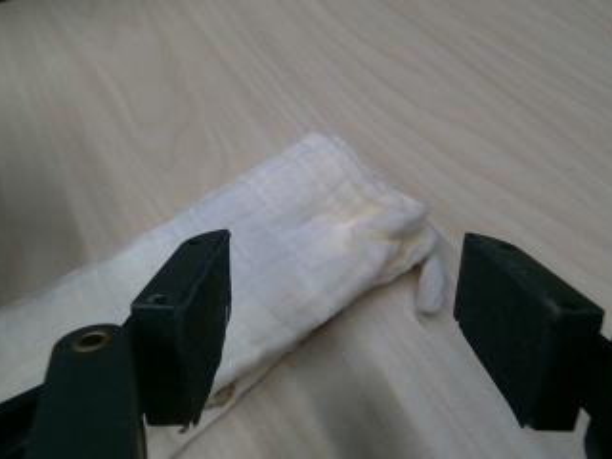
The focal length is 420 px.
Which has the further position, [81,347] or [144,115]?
[144,115]

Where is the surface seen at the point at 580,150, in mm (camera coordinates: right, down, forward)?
(130, -38, 197)

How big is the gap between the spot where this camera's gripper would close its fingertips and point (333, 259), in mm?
47

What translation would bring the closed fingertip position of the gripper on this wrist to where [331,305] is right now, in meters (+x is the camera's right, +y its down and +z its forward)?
(0.001, 0.021, 0.040)

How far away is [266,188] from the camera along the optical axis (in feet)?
0.575

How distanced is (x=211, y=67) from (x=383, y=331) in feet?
0.559

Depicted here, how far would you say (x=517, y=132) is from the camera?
203 millimetres

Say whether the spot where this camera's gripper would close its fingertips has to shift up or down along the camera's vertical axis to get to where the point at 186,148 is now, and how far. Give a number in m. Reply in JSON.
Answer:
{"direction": "up", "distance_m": 0.046}

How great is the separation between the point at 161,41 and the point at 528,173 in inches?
8.38

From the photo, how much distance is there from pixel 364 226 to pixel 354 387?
0.059 metres

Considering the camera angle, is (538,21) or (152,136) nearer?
(152,136)

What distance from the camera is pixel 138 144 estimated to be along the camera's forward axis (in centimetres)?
20.1

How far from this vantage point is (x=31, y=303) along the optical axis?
0.158m

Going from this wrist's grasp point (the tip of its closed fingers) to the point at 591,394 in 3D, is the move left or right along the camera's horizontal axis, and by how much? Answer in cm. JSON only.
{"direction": "right", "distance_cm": 3.8}

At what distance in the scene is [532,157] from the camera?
0.195 meters

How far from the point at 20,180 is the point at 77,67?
0.266 ft

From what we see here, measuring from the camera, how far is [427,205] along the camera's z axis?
0.181 meters

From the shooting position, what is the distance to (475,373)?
144 mm

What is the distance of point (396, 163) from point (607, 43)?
0.160 meters

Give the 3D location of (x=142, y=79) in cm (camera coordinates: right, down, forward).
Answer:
(-9.0, -8.3, 22.7)

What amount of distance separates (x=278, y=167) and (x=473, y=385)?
11.3 centimetres

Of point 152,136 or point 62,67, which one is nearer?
point 152,136

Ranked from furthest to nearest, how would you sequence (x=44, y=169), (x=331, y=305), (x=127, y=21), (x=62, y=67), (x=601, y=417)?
(x=127, y=21) > (x=62, y=67) > (x=44, y=169) > (x=331, y=305) > (x=601, y=417)

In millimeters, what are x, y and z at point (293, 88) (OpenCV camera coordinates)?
(-7, -75, 221)

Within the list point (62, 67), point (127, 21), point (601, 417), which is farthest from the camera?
point (127, 21)

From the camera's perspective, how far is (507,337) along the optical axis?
7.9 cm

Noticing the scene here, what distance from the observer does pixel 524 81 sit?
22.3 centimetres
